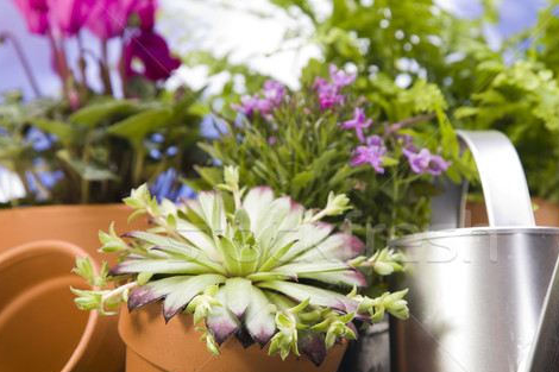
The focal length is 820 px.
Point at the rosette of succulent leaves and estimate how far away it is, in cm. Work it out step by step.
Pixel: (244, 270)
Edges: (80, 258), (403, 291)
Apparent span = sqrt((403 - 80)^2 + (291 - 258)^2) = 325 px
Physical span: about 16.1 cm
Depth = focal length * physical span / apparent span = 820 * 16.1 / 325 = 40.6 cm
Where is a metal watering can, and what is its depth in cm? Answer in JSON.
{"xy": [510, 311], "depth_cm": 42.1}
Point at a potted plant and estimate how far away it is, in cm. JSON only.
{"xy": [350, 165], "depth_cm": 47.5}
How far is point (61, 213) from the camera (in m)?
0.535
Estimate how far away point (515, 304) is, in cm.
42.1
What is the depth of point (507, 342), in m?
0.419
